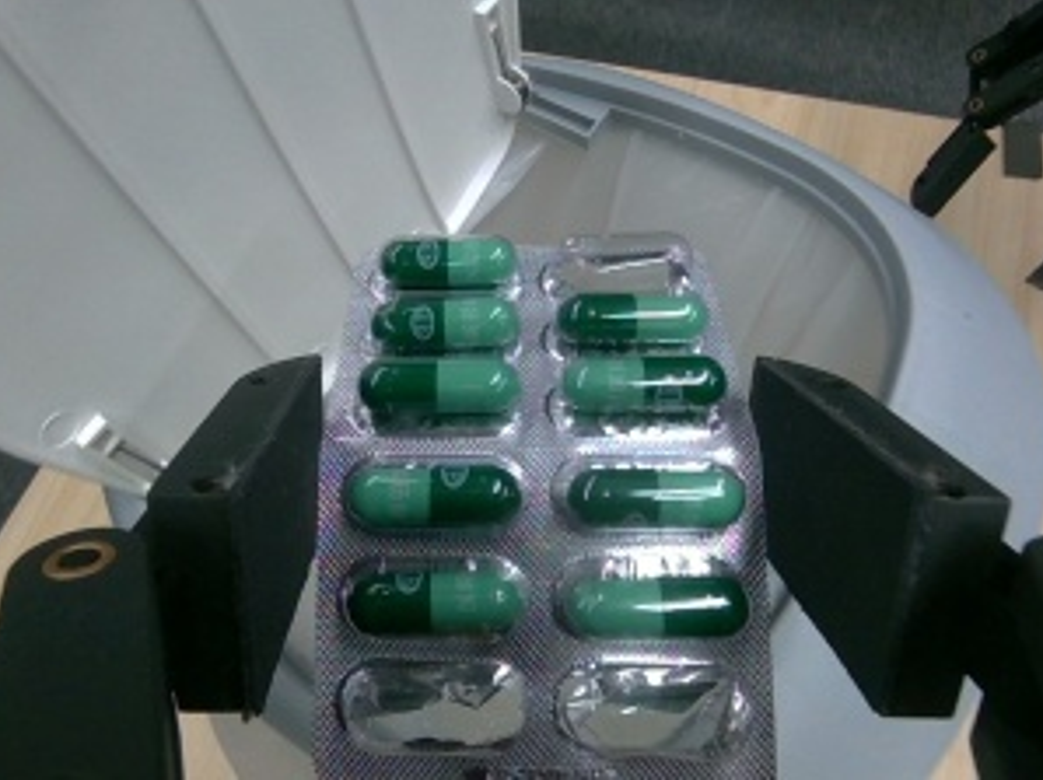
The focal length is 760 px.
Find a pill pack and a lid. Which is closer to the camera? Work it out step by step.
Pill pack: pixel (544, 603), depth ≈ 8.3 cm
Lid: pixel (85, 145), depth ≈ 13.3 cm
Depths: 8.3 < 13.3
Closer to the camera: pill pack
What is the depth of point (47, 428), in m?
0.150
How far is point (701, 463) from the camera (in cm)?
8.5
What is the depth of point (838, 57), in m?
1.425
